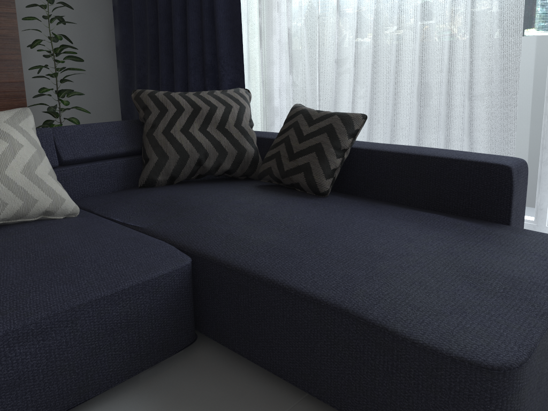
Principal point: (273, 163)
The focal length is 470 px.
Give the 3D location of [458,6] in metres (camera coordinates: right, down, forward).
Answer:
(0.87, -0.74, 2.22)

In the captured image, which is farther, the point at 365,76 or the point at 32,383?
the point at 365,76

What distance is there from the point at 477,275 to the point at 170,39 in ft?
10.1

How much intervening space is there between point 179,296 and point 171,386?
0.76ft

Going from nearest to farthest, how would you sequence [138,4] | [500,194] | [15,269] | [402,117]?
1. [15,269]
2. [500,194]
3. [402,117]
4. [138,4]

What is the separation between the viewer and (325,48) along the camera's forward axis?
2.77 metres

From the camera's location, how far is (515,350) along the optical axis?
886 mm

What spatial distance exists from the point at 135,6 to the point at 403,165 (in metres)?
2.91

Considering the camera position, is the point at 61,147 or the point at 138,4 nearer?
the point at 61,147

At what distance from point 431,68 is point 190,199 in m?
1.37

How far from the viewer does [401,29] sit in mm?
2421

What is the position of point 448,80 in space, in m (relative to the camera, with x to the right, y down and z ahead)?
(0.85, -0.40, 2.29)

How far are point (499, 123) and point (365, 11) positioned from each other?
927mm

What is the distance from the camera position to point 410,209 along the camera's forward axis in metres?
1.71

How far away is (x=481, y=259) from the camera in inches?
49.5

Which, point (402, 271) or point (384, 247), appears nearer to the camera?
point (402, 271)

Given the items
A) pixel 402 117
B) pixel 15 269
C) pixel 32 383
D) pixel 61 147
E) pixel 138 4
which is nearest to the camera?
pixel 32 383

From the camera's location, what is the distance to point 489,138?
7.31 feet

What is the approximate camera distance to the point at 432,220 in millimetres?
1551

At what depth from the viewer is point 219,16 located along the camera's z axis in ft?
10.5

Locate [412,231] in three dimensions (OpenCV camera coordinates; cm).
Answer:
(43, 21, 145)

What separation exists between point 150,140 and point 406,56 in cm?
136

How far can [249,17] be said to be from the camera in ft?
10.3
